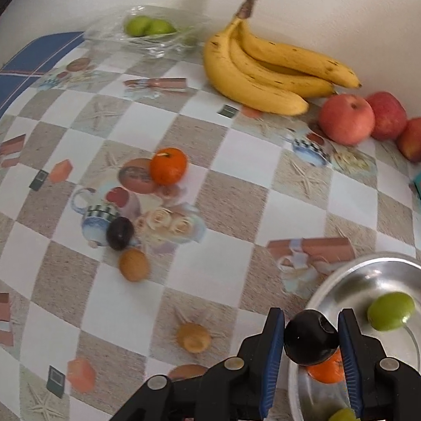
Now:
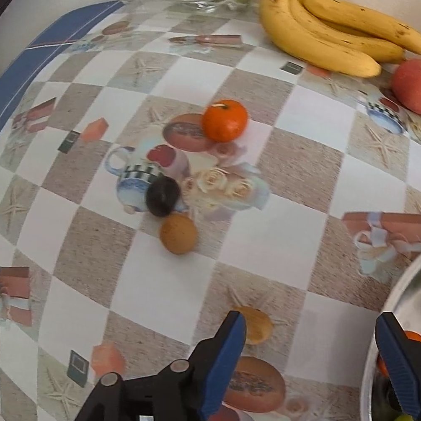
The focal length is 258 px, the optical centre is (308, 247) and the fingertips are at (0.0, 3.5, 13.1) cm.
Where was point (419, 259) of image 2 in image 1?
[333, 277]
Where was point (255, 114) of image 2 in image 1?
[194, 158]
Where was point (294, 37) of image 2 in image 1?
[231, 82]
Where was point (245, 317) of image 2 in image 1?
[187, 329]
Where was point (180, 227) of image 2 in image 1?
[134, 259]
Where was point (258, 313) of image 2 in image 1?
[199, 327]
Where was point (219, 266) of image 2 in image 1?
[166, 290]
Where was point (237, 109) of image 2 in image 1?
[178, 157]
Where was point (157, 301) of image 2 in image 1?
[119, 321]
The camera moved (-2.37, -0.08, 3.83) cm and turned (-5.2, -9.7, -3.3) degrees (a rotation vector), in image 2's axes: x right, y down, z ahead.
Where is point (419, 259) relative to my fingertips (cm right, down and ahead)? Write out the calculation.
In image 1: (333, 277)
Lens distortion: too large to triangulate
Depth by eye ~ 17.1 cm
Right of the camera ~ 7.9 cm
Down from the camera ~ 0.9 cm
Offset = (right, down, depth) - fingertips = (7.9, 0.9, 17.1) - (0.0, 3.5, 13.1) = (7.9, -2.6, 4.0) cm
Between the fingers? no
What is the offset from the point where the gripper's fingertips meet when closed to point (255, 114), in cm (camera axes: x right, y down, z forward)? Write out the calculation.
In image 1: (194, 158)
Lens distortion: too large to triangulate
Depth by eye ~ 19.8 cm
Right of the camera ~ -4.5 cm
Down from the camera ~ -11.5 cm
Offset = (right, down, depth) - fingertips = (-4.5, -11.5, 19.8) - (0.0, 3.5, 13.1) = (-4.5, -15.0, 6.7) cm
Between the fingers? no
